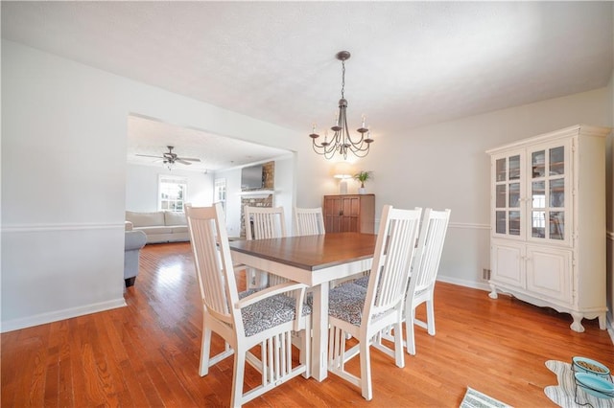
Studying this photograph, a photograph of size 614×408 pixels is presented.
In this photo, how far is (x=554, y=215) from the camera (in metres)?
2.52

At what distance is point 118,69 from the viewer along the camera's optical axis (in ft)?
8.13

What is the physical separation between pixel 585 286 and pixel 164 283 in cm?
458

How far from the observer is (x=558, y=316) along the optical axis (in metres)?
2.56

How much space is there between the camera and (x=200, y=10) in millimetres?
1704

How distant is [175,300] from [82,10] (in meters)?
2.64

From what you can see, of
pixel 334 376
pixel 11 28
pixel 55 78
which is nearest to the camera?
pixel 334 376

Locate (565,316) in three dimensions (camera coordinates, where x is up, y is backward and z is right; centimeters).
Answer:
(-114, -257, 261)

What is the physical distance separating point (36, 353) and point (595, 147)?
4.83 m

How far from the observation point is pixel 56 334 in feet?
6.73

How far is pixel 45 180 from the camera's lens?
2.27 meters

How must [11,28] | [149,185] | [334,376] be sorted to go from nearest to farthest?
[334,376] → [11,28] → [149,185]

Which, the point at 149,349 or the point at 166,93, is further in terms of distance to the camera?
the point at 166,93

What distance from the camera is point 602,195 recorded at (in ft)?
7.67

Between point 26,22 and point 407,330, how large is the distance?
3613 mm

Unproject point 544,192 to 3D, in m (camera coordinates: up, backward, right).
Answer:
(0.11, -2.61, 2.43)

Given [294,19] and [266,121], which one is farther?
[266,121]

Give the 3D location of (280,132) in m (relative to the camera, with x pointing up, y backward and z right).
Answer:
(1.16, -4.12, -0.43)

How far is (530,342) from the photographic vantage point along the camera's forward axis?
204 centimetres

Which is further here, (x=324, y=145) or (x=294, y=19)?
(x=324, y=145)

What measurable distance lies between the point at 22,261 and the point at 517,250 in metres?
4.80

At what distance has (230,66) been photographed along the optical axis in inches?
93.6

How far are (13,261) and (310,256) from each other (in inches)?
101
